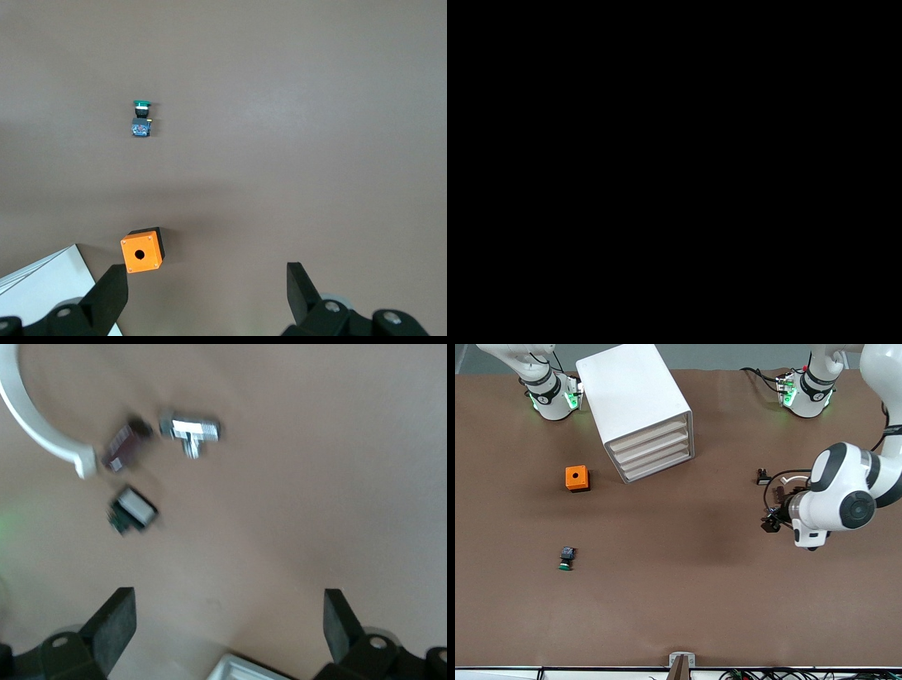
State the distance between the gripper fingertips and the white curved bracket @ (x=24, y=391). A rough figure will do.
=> Distance from the claw tips to the white curved bracket @ (x=24, y=391) is estimated at 338mm.
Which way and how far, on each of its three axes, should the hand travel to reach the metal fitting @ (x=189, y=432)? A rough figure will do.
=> Using the gripper's own axes, the move from the fingertips to the metal fitting @ (x=189, y=432) is 48mm left, 100mm up and 157mm forward.
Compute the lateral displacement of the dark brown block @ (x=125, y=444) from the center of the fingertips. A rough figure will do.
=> Centering the tool tip on the dark brown block @ (x=125, y=444) calls for a sideways translation of 115mm left.
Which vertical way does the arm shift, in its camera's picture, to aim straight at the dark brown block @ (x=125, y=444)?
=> For the jaws to point directly at the dark brown block @ (x=125, y=444), the camera frame direction is up.
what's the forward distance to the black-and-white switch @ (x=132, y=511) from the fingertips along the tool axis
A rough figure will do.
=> Looking down the gripper's axis, the fingertips are behind the black-and-white switch @ (x=132, y=511) by 205mm.
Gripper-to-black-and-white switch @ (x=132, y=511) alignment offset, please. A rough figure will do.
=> You point straight at the black-and-white switch @ (x=132, y=511) after moving 125mm left and 14mm up.
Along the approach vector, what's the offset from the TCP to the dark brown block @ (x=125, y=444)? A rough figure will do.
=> Counting only the direction the gripper points, the dark brown block @ (x=125, y=444) is ahead of the jaw tips by 168mm.
